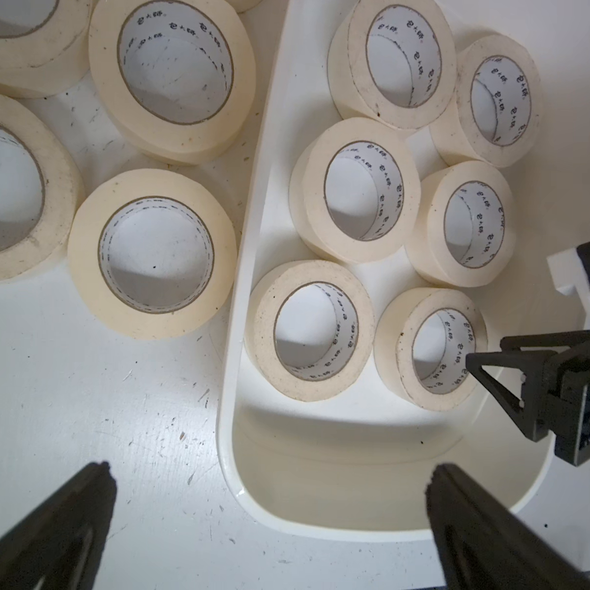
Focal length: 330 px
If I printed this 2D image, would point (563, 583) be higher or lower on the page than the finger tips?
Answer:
lower
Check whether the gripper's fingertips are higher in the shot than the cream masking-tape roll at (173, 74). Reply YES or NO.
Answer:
NO
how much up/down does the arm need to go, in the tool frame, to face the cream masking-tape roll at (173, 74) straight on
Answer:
up by 115 mm
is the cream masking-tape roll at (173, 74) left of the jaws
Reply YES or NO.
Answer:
YES
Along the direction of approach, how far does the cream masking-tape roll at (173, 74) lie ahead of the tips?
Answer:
253 mm
